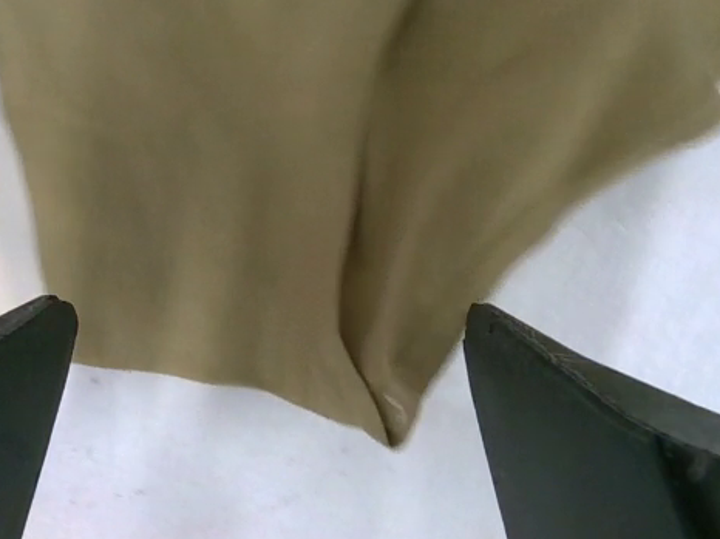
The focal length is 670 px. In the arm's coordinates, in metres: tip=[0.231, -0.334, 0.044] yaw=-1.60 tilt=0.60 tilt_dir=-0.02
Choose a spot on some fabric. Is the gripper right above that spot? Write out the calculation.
Fabric: at (339, 61)
Spot straight below the gripper: (271, 271)
Offset right in the image: about 0.016 m
Offset up in the image: about 0.054 m
Image right, in the arm's axes = (cos(yaw), sin(yaw)) = (cos(-1.60), sin(-1.60)) = (-0.029, -1.000)
Image up, in the arm's axes = (-sin(yaw), cos(yaw)) = (1.000, -0.029)
Move = offset right * image right + offset up * image up = 0.016 * (-0.029, -1.000) + 0.054 * (1.000, -0.029) = (0.054, -0.018) m
Target = tip + move = (0.231, -0.334) + (0.054, -0.018) = (0.285, -0.352) m
Distance to move = sqrt(0.054^2 + (-0.018)^2) = 0.057 m
Lined up (within 0.02 m)? 0.057 >= 0.02, so no
